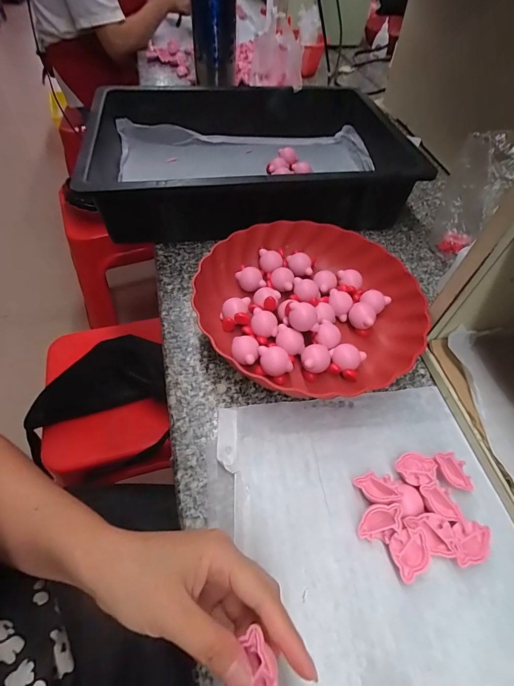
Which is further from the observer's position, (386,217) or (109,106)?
(109,106)

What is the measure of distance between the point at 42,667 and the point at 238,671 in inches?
5.13

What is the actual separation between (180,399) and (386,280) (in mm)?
276

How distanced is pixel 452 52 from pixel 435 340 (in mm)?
800

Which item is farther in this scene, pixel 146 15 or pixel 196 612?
pixel 146 15

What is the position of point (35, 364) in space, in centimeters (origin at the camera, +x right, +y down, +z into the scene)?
(-92.3, 9.1, 143.7)

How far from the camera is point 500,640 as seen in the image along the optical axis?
0.240 metres

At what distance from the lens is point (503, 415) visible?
0.323 metres

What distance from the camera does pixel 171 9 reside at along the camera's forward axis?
1.091 meters

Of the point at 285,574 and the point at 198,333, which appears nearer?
the point at 285,574

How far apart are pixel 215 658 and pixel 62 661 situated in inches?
5.02

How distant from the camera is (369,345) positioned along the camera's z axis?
0.385m

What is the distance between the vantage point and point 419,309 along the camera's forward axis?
370 mm

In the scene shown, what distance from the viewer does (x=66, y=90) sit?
1220mm

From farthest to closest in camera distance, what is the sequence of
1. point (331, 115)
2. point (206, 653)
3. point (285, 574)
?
point (331, 115)
point (285, 574)
point (206, 653)

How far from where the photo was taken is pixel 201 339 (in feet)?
1.250

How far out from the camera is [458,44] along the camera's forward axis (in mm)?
756

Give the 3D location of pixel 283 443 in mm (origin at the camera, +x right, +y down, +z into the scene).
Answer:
(24, 91, 313)

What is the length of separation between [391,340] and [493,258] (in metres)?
0.130

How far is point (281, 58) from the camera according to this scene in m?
0.775

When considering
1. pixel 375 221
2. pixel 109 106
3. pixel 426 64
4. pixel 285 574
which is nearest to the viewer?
pixel 285 574

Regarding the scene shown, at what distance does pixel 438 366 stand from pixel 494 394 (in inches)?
2.15

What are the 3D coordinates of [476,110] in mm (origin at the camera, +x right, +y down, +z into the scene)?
(552, -585, 868)
